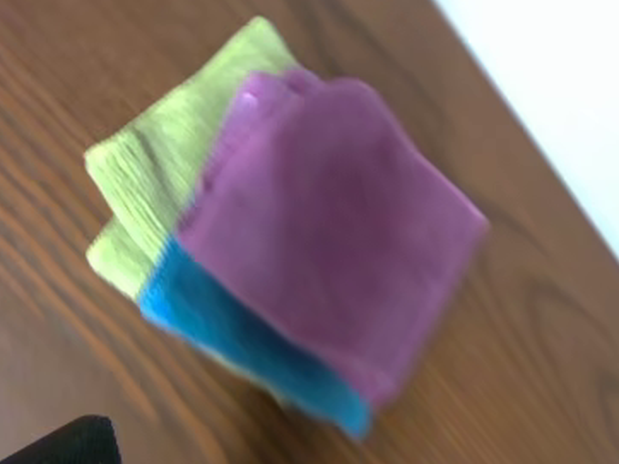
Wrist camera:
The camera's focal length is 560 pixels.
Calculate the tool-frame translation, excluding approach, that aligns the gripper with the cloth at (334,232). 0.5 in to the left and 1.6 in down
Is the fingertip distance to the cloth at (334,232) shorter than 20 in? yep
